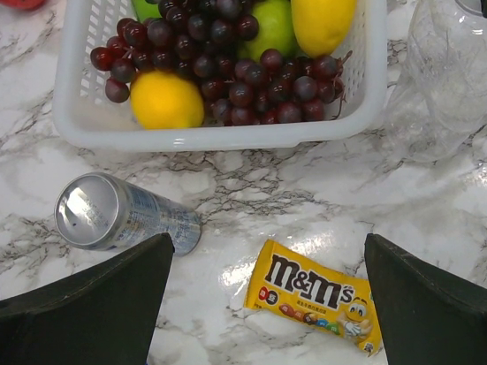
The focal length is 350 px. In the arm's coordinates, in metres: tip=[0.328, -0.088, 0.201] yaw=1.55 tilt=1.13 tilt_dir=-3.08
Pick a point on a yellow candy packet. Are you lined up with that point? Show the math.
Yellow candy packet: at (290, 286)
Where the gripper would land if it went straight down: (307, 264)
Error right in the image ≈ -0.015 m
Error up in the image ≈ -0.019 m
Image right, in the arm's axes = (cos(yaw), sin(yaw)) = (cos(1.55), sin(1.55)) = (0.021, 1.000)
Image up, in the arm's axes = (-sin(yaw), cos(yaw)) = (-1.000, 0.021)
Move = error right × image right + error up × image up = -0.015 × (0.021, 1.000) + (-0.019) × (-1.000, 0.021) = (0.019, -0.015) m
New position = tip + move = (0.328, -0.088) + (0.019, -0.015) = (0.347, -0.103) m
Distance to move = √(0.019² + (-0.015)²) = 0.024 m
Lined up (within 0.02 m)? 0.024 ≥ 0.02, so no
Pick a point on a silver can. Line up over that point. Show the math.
Silver can: at (103, 212)
Where the gripper would land if it went straight down: (307, 264)
Error right in the image ≈ -0.116 m
Error up in the image ≈ 0.027 m
Image right, in the arm's axes = (cos(yaw), sin(yaw)) = (cos(1.55), sin(1.55)) = (0.021, 1.000)
Image up, in the arm's axes = (-sin(yaw), cos(yaw)) = (-1.000, 0.021)
Move = error right × image right + error up × image up = -0.116 × (0.021, 1.000) + 0.027 × (-1.000, 0.021) = (-0.029, -0.115) m
New position = tip + move = (0.328, -0.088) + (-0.029, -0.115) = (0.299, -0.203) m
Distance to move = √((-0.029)² + (-0.115)²) = 0.119 m
Already lined up (within 0.02 m)? 0.119 ≥ 0.02, so no
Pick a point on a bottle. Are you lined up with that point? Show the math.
Bottle: at (465, 57)
Where the gripper would land if it went straight down: (307, 264)
Error right in the image ≈ 0.097 m
Error up in the image ≈ 0.093 m
Image right, in the arm's axes = (cos(yaw), sin(yaw)) = (cos(1.55), sin(1.55)) = (0.021, 1.000)
Image up, in the arm's axes = (-sin(yaw), cos(yaw)) = (-1.000, 0.021)
Move = error right × image right + error up × image up = 0.097 × (0.021, 1.000) + 0.093 × (-1.000, 0.021) = (-0.091, 0.099) m
New position = tip + move = (0.328, -0.088) + (-0.091, 0.099) = (0.237, 0.011) m
Distance to move = √((-0.091)² + 0.099²) = 0.134 m
Lined up (within 0.02 m)? 0.134 ≥ 0.02, so no
